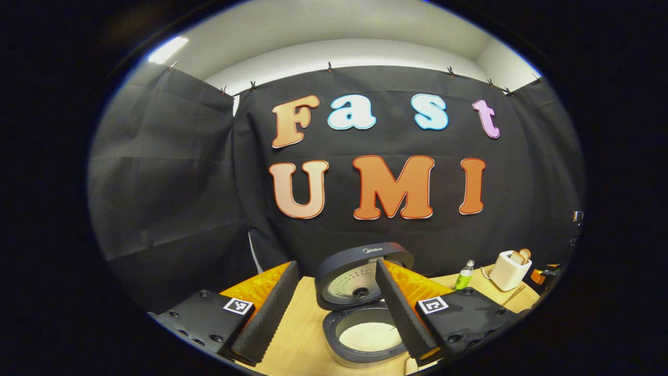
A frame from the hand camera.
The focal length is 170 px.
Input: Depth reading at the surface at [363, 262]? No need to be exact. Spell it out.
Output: Eleven inches
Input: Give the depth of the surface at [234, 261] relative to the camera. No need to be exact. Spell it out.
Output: Thirty inches
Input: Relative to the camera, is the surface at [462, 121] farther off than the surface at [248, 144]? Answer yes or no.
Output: No
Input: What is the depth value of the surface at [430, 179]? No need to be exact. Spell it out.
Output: Twenty-six inches
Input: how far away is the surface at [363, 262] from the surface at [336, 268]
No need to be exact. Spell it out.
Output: Two inches
